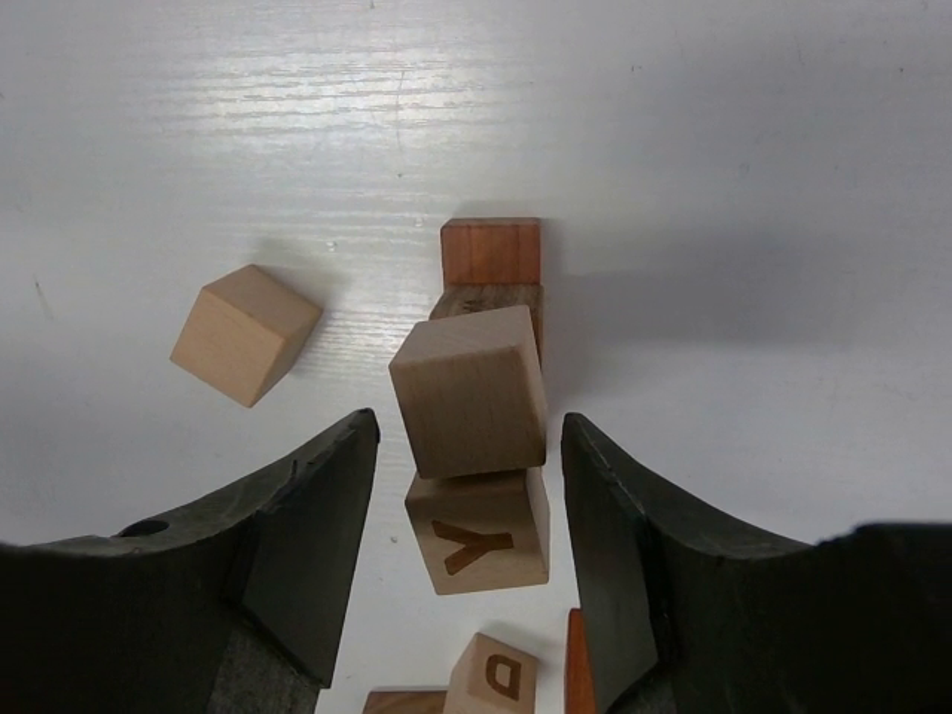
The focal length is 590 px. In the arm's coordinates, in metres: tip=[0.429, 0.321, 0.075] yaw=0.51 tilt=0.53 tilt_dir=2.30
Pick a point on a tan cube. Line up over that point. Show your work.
Tan cube: pixel (249, 326)
Where the gripper would land: (466, 426)
Offset right in the image ≈ -0.071 m
Offset up in the image ≈ 0.016 m
Image right, in the arm's axes = (cos(yaw), sin(yaw)) = (cos(0.51), sin(0.51)) = (0.873, 0.488)
Image up, in the arm's axes = (-sin(yaw), cos(yaw)) = (-0.488, 0.873)
Move = offset right · image right + offset up · image up = -0.071 · (0.873, 0.488) + 0.016 · (-0.488, 0.873) = (-0.070, -0.021) m
New position = tip + move = (0.429, 0.321) + (-0.070, -0.021) = (0.359, 0.300) m
Length of the move = √((-0.070)² + (-0.021)²) = 0.073 m
Lined up before the move (within 0.02 m)? 0.073 ≥ 0.02, so no
